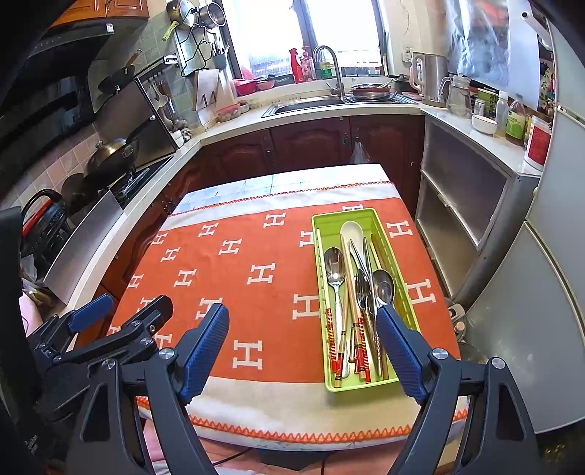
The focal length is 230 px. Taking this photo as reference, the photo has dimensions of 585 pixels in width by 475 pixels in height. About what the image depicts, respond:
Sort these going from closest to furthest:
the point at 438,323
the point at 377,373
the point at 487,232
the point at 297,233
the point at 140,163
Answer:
the point at 377,373 → the point at 438,323 → the point at 297,233 → the point at 487,232 → the point at 140,163

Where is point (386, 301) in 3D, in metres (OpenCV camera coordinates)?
(0.116, 0.069, 0.293)

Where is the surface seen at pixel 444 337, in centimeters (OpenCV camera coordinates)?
(19.8, 12.1, 25.3)

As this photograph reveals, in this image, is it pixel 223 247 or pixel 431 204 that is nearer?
pixel 223 247

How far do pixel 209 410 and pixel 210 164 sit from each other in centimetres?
107.5

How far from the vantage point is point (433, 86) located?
742 mm

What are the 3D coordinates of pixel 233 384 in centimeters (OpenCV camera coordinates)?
(-9.6, 18.5, 26.3)

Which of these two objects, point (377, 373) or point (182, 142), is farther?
point (182, 142)

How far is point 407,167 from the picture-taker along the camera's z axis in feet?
3.370

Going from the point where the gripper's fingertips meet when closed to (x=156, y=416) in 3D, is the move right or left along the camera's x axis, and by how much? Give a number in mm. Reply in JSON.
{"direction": "left", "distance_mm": 47}

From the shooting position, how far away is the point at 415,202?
117.5 cm

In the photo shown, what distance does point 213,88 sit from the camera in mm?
995

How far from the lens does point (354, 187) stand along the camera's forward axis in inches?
21.17

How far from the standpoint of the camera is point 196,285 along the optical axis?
40.1 cm

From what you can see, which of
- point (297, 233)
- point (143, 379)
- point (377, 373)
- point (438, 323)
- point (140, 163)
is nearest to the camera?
point (143, 379)

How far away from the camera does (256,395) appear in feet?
0.817

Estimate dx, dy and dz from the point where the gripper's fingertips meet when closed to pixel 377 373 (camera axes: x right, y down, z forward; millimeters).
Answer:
(92, 115, 111)

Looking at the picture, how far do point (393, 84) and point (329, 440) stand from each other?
62.31 inches

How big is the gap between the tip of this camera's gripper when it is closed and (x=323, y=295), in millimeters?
180

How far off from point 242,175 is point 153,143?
51.1 centimetres

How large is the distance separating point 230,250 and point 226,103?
122.1 cm

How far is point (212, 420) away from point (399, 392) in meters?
0.249

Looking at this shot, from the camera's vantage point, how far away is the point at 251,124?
886mm

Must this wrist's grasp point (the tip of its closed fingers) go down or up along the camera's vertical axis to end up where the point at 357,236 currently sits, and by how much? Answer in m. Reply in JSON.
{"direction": "up", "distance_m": 0.063}

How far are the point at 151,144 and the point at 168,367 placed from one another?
1177 mm

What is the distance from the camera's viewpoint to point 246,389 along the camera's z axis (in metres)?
0.256

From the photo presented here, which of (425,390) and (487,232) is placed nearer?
(425,390)
